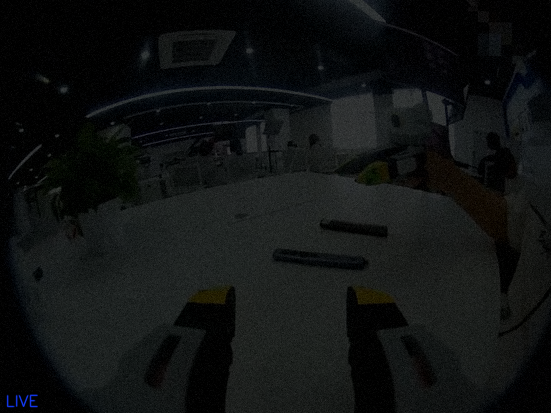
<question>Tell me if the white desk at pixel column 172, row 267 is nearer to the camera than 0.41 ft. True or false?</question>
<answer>false</answer>
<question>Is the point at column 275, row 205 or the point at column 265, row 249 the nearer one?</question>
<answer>the point at column 265, row 249</answer>
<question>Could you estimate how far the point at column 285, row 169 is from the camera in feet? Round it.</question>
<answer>10 ft</answer>
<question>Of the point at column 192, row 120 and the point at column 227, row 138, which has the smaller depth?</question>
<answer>the point at column 227, row 138</answer>
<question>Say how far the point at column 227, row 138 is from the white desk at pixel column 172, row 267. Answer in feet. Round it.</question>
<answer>10 ft</answer>
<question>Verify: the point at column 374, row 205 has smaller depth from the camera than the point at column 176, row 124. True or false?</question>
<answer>true</answer>
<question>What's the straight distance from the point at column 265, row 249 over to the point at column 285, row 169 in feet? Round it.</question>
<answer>9 ft</answer>
